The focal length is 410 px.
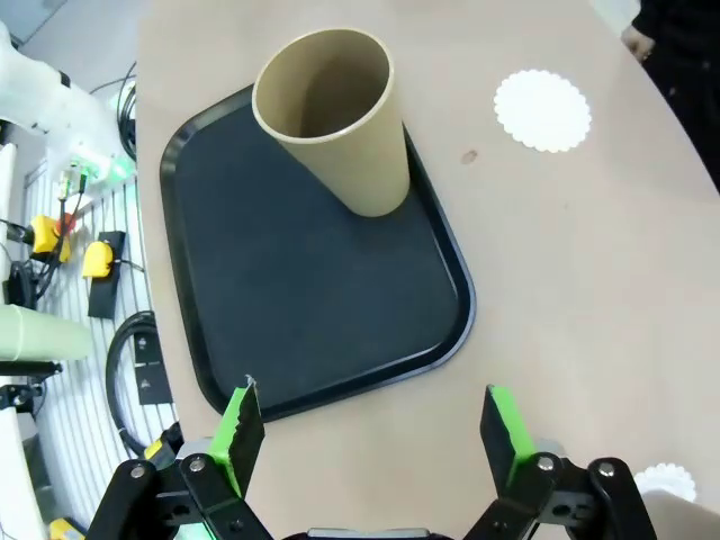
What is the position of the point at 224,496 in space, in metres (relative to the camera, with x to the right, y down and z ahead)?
(-0.033, 0.051, 0.084)

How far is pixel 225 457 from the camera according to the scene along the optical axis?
10.1 cm

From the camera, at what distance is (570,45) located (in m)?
0.34

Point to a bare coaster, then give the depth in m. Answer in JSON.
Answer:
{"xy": [542, 109], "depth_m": 0.341}

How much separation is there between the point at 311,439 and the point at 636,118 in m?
0.44

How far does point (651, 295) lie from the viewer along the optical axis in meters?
0.29

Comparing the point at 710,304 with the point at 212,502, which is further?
the point at 710,304

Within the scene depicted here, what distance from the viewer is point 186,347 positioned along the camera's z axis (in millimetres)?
378

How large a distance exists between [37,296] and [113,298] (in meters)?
0.23

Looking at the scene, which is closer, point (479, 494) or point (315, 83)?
point (315, 83)

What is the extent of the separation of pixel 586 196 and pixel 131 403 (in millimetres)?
669

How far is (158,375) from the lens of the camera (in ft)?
1.76

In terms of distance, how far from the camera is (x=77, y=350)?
0.56 m

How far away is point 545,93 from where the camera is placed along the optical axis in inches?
13.50

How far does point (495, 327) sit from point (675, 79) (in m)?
0.51

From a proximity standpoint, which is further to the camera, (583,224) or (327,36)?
(583,224)

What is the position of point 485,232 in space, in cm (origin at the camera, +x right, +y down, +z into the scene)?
(10.6, -4.4, 33.5)

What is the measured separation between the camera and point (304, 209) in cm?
37.5
